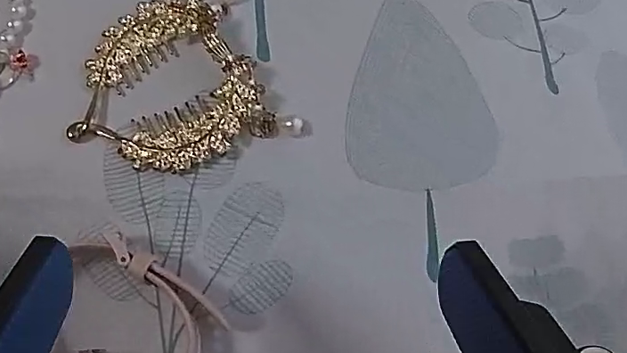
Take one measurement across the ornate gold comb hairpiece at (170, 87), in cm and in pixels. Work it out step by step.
Actual size ≈ 7.5 cm
Opposite edges: (67, 136), (241, 55)
Size in pixels = √((241 - 67)² + (136 - 55)²) = 192 px
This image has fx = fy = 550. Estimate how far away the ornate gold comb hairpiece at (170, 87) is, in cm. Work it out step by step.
Depth = focal length × actual size / size in pixels = 550 × 7.5 / 192 = 21.5 cm
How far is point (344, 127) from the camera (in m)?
0.205
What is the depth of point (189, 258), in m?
0.188
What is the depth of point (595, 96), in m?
0.203
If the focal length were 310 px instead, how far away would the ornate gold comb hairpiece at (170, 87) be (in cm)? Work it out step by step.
Depth = focal length × actual size / size in pixels = 310 × 7.5 / 192 = 12.1 cm
